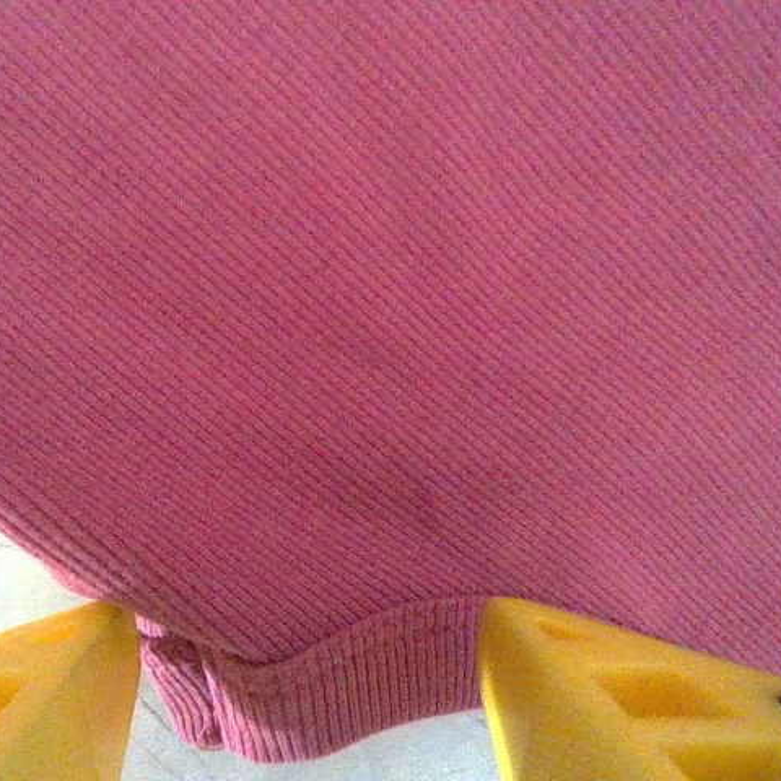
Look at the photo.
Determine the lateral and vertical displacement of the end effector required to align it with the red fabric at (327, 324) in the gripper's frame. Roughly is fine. right: 3 mm, then up: 40 mm
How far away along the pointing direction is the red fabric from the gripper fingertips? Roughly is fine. 20 mm
